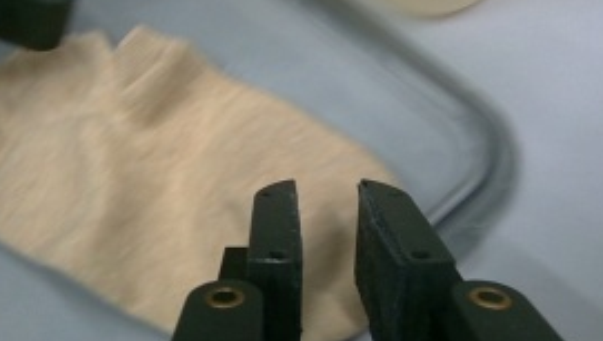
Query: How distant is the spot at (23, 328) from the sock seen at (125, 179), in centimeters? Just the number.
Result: 5.4
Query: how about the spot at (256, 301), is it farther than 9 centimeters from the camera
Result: Nope
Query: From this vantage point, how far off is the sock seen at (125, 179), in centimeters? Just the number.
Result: 13.8
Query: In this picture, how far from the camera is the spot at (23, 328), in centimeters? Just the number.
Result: 13.8
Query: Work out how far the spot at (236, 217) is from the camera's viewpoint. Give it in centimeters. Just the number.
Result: 12.9
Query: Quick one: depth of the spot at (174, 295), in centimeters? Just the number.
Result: 11.8
